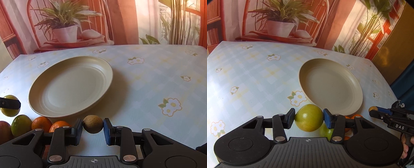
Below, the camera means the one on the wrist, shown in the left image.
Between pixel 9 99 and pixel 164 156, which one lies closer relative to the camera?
pixel 164 156

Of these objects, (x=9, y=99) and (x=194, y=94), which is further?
(x=194, y=94)

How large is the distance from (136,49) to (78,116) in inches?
10.55

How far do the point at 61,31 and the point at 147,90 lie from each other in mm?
483

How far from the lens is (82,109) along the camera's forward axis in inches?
7.64

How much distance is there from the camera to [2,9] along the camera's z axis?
0.443m

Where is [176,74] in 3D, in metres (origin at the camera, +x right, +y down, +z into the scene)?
(0.173, -0.026, 0.260)

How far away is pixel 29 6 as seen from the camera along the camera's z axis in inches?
17.62

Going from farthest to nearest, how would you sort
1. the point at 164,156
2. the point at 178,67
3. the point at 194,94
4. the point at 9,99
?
the point at 178,67 > the point at 194,94 > the point at 9,99 > the point at 164,156

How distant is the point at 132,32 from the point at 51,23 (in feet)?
1.223

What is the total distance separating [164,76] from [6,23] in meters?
0.824

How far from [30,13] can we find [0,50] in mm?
575

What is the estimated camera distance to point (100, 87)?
10.11 inches

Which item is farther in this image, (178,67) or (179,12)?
(179,12)

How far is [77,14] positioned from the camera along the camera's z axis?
462mm

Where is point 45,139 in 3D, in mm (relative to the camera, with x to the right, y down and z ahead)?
(-43, 41, 80)

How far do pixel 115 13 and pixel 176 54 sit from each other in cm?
28.0

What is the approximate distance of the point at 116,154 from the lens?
0.516 ft

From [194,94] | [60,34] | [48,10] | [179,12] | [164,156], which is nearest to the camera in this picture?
[164,156]

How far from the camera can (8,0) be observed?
410 mm

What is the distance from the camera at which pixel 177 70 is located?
0.268m

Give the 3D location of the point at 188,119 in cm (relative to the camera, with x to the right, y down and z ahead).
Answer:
(14.7, 5.7, 17.2)

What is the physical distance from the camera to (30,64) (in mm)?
435
